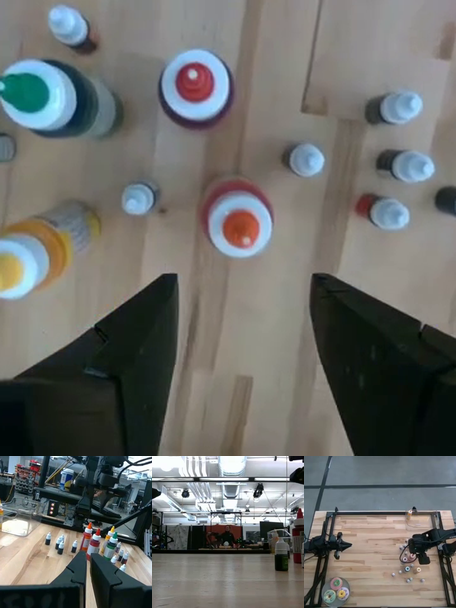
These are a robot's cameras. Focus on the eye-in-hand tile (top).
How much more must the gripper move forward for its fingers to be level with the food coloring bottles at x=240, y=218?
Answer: The food coloring bottles at x=240, y=218: 6 centimetres.
